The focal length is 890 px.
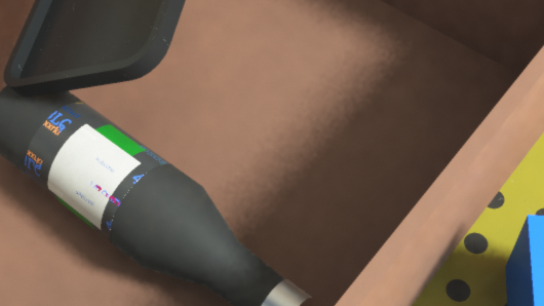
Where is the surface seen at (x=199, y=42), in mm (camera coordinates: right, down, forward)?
(-52, -80, 641)

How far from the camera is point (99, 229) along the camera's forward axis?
527 mm

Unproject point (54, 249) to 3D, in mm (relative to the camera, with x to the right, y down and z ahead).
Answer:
(-138, 61, 559)

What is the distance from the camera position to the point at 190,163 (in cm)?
58.8

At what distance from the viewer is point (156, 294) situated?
541 mm

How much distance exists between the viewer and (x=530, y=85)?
0.47 metres

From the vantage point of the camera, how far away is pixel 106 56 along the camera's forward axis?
51.2 centimetres

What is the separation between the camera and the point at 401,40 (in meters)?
0.63

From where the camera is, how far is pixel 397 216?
1.846 ft

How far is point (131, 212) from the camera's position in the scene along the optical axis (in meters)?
0.51

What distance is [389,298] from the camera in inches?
18.19

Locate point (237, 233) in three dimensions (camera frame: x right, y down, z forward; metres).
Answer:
(-0.022, 0.051, 0.560)
